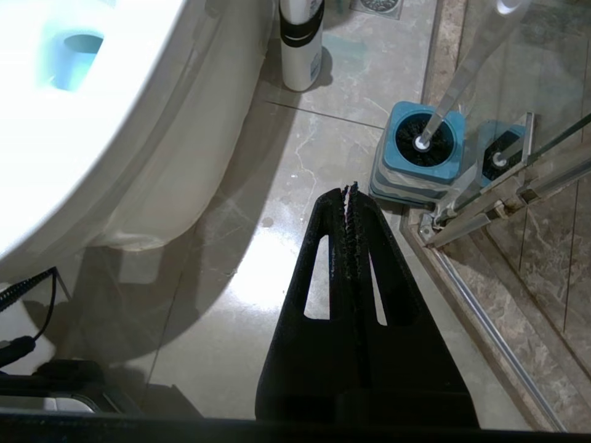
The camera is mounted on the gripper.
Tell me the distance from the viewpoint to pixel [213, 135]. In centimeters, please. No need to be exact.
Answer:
61 centimeters.
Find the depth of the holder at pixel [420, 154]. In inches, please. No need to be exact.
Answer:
21 inches.
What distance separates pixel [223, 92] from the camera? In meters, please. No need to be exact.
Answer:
0.61 meters.
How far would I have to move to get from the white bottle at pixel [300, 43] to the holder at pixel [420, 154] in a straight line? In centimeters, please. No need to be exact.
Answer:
25 centimeters.
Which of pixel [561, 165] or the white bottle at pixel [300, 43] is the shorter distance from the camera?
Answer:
Pixel [561, 165].
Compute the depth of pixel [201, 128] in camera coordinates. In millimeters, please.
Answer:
572 millimeters.
